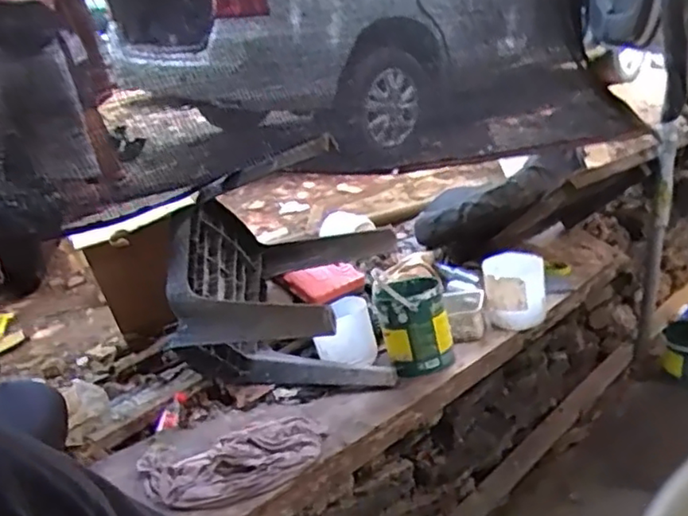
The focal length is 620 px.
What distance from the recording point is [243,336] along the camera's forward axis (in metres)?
1.279

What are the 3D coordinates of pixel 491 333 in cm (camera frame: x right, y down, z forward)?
(39.7, 20.2, 166.5)

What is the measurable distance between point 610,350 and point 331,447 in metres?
1.602

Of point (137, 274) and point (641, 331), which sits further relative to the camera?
point (641, 331)

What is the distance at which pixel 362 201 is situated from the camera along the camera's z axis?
9.321 ft

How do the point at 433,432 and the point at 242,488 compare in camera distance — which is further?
the point at 433,432

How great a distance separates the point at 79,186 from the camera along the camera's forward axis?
1.149 metres

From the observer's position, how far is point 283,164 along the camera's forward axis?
1.413m

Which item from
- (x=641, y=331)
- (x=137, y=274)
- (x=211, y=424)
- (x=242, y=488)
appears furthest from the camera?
(x=641, y=331)

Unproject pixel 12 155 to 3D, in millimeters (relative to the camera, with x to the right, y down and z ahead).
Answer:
(-562, -173, 1047)

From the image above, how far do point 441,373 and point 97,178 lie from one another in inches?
34.45

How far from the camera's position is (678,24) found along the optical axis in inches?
83.61

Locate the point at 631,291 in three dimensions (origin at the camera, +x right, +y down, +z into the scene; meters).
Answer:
(1.154, 0.133, 2.491)

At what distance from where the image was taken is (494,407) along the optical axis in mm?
1817

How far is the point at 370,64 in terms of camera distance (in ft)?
8.453

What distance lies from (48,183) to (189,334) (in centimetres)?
43.0

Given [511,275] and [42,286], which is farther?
[42,286]

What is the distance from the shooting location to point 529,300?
1.592 m

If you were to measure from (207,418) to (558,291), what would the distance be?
1027mm

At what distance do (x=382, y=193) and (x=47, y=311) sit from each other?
153.6 cm

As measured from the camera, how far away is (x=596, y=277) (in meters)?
1.941

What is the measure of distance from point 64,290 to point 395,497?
139.0cm

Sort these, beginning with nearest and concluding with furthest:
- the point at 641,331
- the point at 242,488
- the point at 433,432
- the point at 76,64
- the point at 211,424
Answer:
the point at 242,488
the point at 211,424
the point at 433,432
the point at 76,64
the point at 641,331
